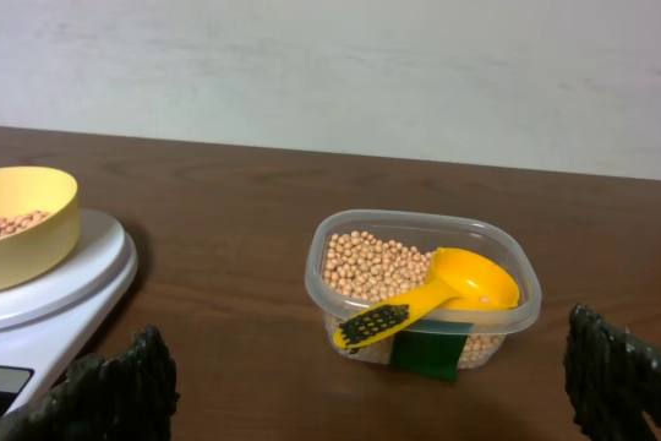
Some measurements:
Question: Which side would I find the yellow scoop at (468, 281) on relative to my fingers, left or right? Answer in a sentence.
Answer: The side of the gripper that the yellow scoop at (468, 281) is on is the right.

Question: Relative to where the hand is now, is the scale at (36, 320) left or right? Answer in a sentence.
Answer: For alignment with the scale at (36, 320), the direction of travel is left.

Question: How much more forward travel do the fingers need to be level with the bowl at (11, 190), in cm? No need to be exact. Answer in a sentence.
Answer: The forward offset of the bowl at (11, 190) from the gripper's fingertips along the gripper's pointing direction is 23 cm.

Question: What is the distance between the camera and the scale at (36, 320), in cm? No need to be exact. Answer in a sentence.
Answer: Along the camera's viewing axis, the scale at (36, 320) is 27 cm out.

Question: Tell me the distance from the viewpoint to the yellow scoop at (468, 281). (in cm) No need to be exact. Answer in a sentence.
Answer: In camera coordinates, the yellow scoop at (468, 281) has a depth of 30 cm.

Question: Operator question: is the bowl at (11, 190) on the right of the gripper?
Answer: No.

